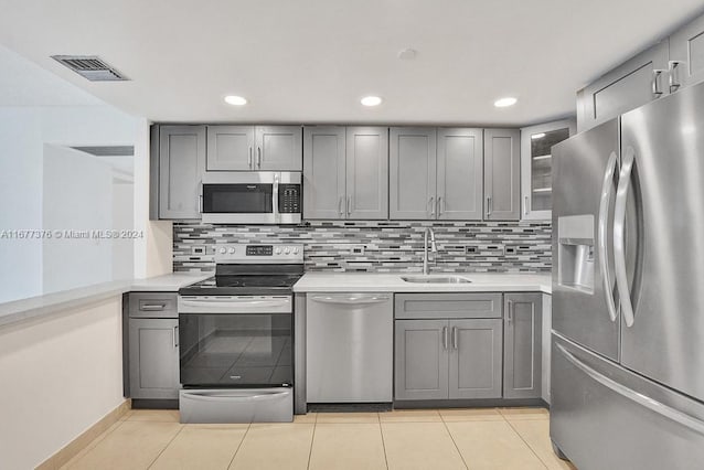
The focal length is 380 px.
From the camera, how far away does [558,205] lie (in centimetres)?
197

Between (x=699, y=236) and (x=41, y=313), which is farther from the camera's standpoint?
(x=41, y=313)

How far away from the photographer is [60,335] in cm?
202

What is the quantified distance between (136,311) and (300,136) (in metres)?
1.72

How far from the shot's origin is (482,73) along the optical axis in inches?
82.4

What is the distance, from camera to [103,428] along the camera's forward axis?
7.66 feet

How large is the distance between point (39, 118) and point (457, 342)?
390 cm

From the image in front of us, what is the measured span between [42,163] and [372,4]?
3339mm

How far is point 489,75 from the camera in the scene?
2.12 meters

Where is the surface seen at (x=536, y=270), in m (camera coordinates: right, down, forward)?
(1.62, 0.31, 3.33)

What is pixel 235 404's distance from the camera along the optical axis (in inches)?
96.3

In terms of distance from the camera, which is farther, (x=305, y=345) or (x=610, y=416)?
(x=305, y=345)

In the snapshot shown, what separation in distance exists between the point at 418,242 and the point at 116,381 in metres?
2.45

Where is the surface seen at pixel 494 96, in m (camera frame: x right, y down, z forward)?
(0.91, -0.89, 2.42)

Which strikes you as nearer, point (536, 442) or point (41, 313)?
point (41, 313)

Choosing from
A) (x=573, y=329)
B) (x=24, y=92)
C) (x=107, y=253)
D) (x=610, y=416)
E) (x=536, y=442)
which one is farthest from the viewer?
(x=107, y=253)

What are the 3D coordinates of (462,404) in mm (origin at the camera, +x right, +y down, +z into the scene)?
(772, 1180, 2644)

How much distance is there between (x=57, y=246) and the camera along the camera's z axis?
3455 millimetres

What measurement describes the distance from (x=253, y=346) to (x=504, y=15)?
89.1 inches

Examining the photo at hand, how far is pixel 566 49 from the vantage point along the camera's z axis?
5.96ft

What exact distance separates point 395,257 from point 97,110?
2863 mm

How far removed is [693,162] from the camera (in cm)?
119

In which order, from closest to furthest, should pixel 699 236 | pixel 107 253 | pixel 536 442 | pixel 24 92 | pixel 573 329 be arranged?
pixel 699 236 < pixel 573 329 < pixel 536 442 < pixel 24 92 < pixel 107 253
